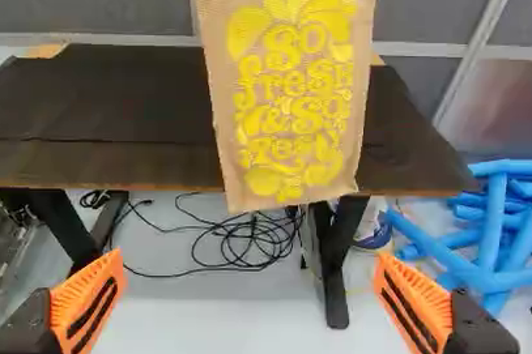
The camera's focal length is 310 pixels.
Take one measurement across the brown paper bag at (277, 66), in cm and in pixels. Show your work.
True size ~ 21.0 cm
Edges: (210, 78), (370, 52)
Size in pixels = sqrt((370 - 210)**2 + (78 - 52)**2) = 162 px
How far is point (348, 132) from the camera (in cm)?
45.9
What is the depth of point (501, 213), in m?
1.157
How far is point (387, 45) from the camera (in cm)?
102.5
